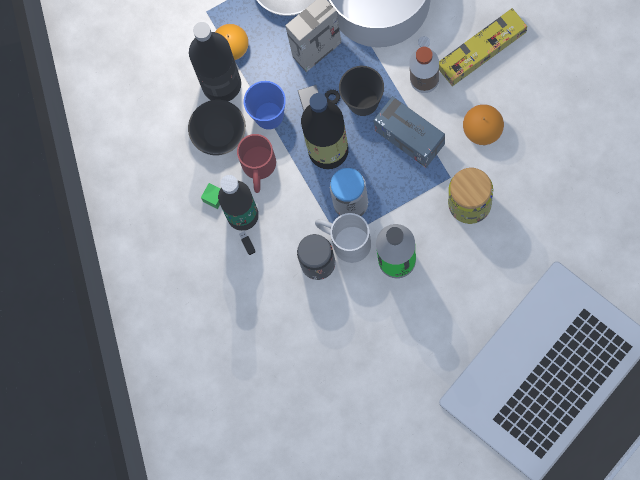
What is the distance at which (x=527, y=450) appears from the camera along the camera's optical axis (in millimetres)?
3258

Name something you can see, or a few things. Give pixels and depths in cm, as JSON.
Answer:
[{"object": "cup", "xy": [265, 104], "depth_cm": 344.2}]

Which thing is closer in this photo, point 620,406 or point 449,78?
point 620,406

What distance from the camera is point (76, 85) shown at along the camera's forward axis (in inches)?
137.03

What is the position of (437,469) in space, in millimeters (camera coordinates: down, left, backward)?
(411, -211, -3272)

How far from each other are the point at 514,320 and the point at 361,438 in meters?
0.35

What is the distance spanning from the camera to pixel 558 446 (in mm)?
3256

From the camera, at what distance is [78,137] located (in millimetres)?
3457

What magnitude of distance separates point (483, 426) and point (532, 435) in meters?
0.09

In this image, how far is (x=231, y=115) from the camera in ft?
11.27

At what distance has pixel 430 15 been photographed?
346.8cm

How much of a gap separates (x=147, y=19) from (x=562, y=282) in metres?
0.94

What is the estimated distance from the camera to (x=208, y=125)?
3442 millimetres

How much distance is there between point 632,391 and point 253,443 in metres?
0.68

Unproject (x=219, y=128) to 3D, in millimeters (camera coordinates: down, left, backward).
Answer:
(-210, 189, -3439)

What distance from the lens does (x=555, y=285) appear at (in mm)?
3323
